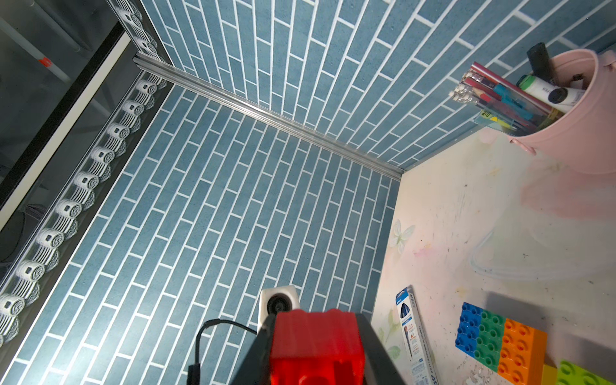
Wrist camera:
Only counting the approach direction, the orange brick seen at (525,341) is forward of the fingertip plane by 9.4 cm.
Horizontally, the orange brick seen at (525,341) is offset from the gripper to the right.
